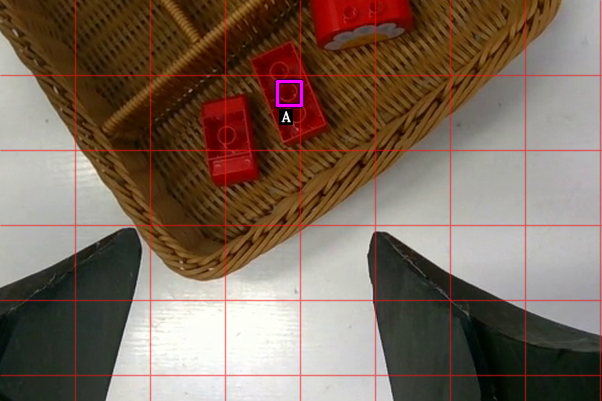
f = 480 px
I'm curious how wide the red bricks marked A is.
About 3.3 cm.
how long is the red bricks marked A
About 6.5 cm.
